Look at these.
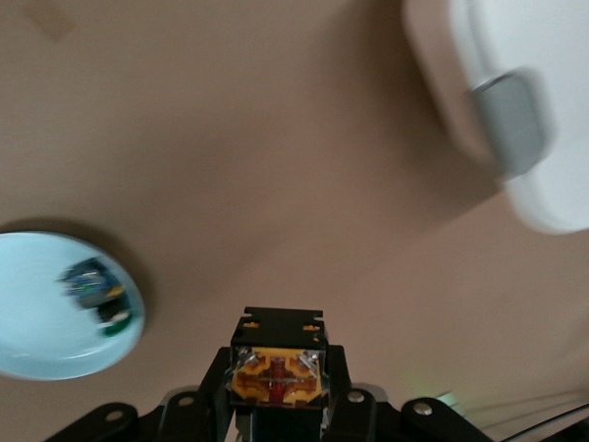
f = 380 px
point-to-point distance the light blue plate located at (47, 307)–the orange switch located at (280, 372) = 15.0 in
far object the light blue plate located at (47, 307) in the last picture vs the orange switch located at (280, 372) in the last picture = the light blue plate
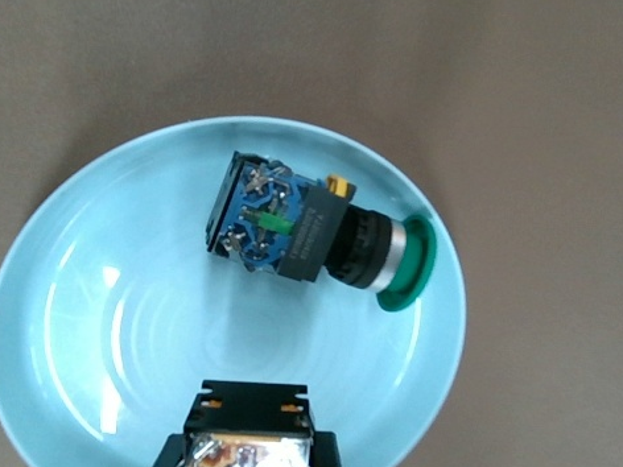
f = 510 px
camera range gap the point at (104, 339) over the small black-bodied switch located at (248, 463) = 2.9 in
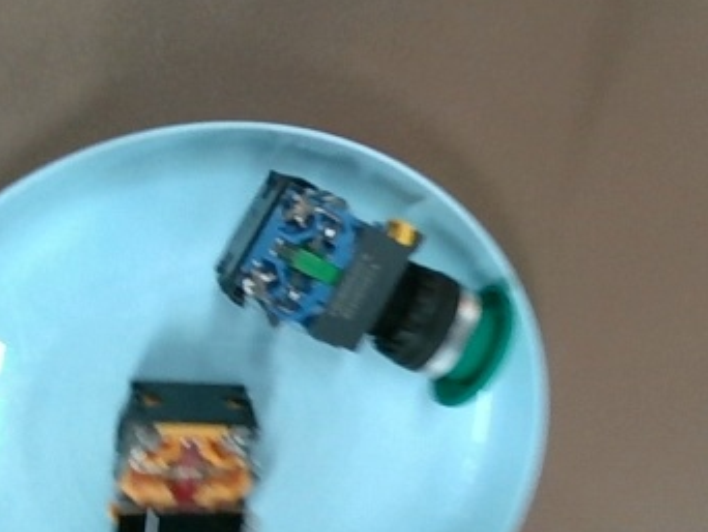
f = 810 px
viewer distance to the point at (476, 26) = 9.1 in
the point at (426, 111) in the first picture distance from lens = 14.5 in
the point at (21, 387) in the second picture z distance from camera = 7.2 in
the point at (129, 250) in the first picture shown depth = 15.4 in
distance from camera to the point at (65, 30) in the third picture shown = 8.1 in
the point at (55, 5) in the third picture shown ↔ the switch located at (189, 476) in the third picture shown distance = 4.8 in
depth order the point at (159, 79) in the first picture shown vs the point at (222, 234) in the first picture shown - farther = the point at (222, 234) in the first picture shown
